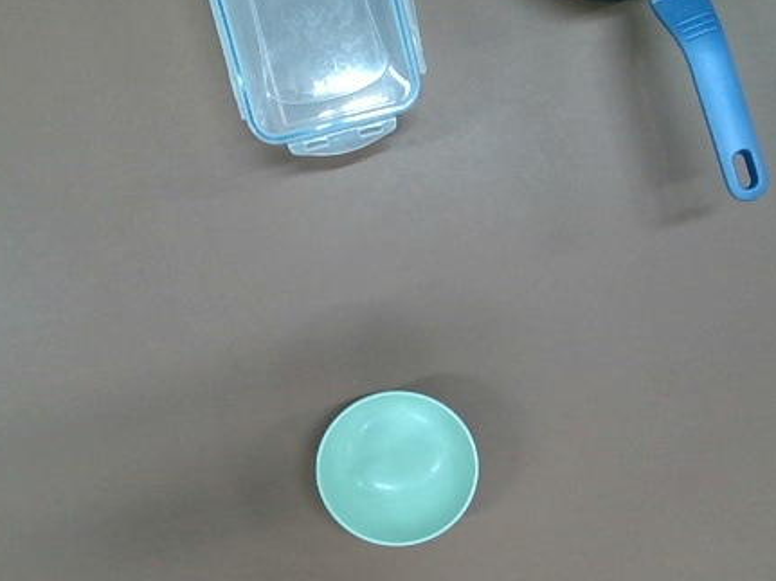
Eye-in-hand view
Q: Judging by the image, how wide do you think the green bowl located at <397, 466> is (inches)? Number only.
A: 5.4
